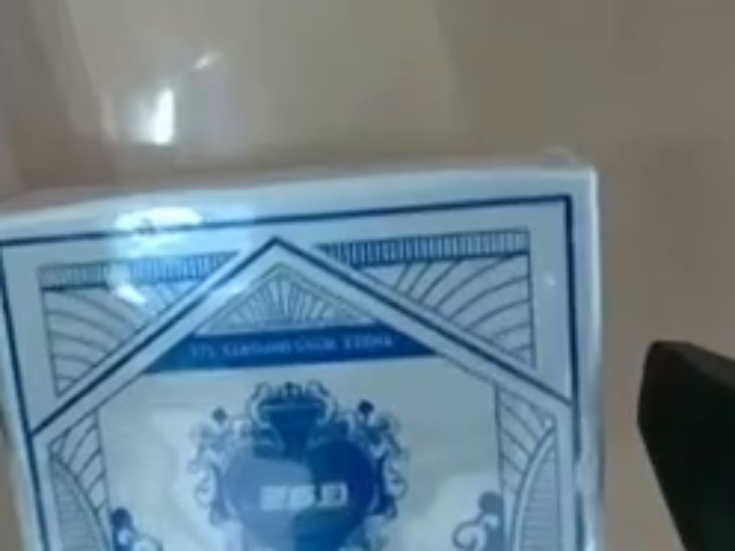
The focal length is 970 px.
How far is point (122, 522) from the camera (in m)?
0.111
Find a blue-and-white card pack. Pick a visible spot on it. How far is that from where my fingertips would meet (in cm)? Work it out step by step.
Where the fingertips would meet: at (343, 403), depth: about 10.9 cm
Blue-and-white card pack: at (297, 348), depth: about 10.6 cm
Forward = object depth - fingertip depth = 10.6 - 10.9 = -0.3 cm
Right of the fingertips: about -0.5 cm
Down from the fingertips: about -0.7 cm
Total distance = sqrt(forward^2 + right^2 + down^2) = sqrt((-0.3)^2 + (-0.5)^2 + (-0.7)^2) = 0.9 cm
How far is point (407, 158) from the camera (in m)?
0.125
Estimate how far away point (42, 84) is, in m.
0.128
